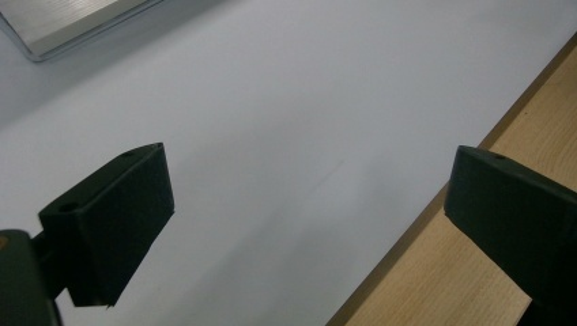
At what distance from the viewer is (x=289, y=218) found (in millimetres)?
140

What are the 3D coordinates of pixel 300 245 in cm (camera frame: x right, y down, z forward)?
(0.5, 3.7, 13.3)

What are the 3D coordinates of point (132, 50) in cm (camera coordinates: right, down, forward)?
(-11.2, -8.1, 21.0)

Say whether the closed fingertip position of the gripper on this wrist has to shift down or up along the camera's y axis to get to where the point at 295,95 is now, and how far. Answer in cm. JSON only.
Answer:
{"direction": "up", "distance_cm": 4.3}

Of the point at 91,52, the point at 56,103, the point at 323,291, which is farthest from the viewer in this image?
the point at 91,52

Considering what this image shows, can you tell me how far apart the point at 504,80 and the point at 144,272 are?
224 millimetres

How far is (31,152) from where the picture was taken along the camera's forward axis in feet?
0.551

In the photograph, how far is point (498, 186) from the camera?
0.234 ft

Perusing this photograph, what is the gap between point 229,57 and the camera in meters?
0.201

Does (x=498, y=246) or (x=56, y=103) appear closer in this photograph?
(x=498, y=246)

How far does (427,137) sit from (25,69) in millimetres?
269

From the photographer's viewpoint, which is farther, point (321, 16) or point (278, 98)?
point (321, 16)

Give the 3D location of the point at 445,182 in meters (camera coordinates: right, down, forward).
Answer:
(0.078, 0.010, 0.146)

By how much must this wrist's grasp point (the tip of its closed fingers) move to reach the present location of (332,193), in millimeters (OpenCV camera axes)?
(12, 13, 34)

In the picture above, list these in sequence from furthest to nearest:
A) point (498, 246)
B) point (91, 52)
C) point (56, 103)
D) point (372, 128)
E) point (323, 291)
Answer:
point (91, 52) > point (56, 103) > point (372, 128) > point (323, 291) > point (498, 246)

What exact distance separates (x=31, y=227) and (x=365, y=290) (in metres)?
0.160

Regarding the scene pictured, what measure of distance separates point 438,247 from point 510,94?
0.104 metres

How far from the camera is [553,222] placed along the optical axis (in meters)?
0.059

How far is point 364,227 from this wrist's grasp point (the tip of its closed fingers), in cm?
4.5

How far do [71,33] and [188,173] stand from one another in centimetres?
14.9

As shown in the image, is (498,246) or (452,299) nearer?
(498,246)

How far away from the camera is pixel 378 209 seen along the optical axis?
140mm

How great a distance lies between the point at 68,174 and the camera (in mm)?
159

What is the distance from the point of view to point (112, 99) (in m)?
0.186

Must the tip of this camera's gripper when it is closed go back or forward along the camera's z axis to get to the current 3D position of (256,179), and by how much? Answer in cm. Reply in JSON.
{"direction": "forward", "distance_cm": 4.0}

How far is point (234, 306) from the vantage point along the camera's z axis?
121 millimetres

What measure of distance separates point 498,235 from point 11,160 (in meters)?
0.229
